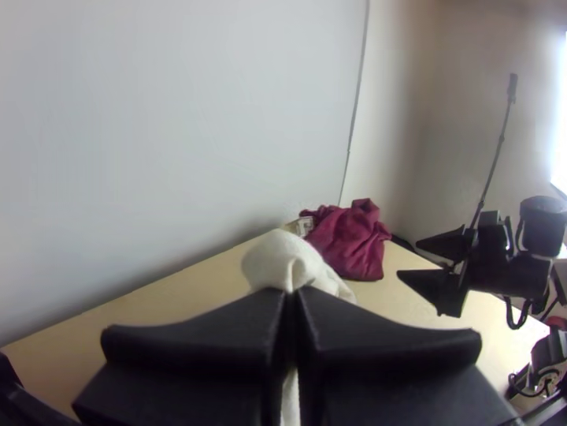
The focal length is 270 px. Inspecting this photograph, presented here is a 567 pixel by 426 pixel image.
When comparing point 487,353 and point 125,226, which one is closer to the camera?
point 487,353

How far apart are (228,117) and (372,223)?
1.445 feet

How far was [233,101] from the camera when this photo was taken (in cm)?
59.0

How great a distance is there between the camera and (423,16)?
3.492ft

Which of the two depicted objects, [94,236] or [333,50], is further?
[333,50]

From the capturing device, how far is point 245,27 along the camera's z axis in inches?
20.18

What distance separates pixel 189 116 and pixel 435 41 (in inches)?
65.23

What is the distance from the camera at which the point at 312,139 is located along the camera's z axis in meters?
0.853

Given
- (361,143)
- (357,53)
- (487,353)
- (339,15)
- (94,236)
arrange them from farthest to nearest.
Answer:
(361,143)
(357,53)
(339,15)
(94,236)
(487,353)

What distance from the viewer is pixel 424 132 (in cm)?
155.6

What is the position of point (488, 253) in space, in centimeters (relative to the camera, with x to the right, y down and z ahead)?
(24.3, 4.7, 25.3)

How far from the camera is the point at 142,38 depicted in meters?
0.375

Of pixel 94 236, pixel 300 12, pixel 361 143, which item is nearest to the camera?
pixel 94 236

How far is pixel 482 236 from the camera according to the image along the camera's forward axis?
253mm

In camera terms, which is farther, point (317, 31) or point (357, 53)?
point (357, 53)

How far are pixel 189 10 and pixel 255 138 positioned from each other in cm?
36.7

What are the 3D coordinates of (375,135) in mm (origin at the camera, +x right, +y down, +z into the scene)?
(414, -354, 1150)

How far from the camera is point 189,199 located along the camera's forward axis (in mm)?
612

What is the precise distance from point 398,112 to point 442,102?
512mm

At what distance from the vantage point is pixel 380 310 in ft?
1.546

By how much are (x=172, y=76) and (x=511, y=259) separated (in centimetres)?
63.2

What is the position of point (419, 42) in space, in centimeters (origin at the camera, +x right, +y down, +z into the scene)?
(73.0, -92.9, 113.0)

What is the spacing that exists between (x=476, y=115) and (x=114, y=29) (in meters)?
1.790
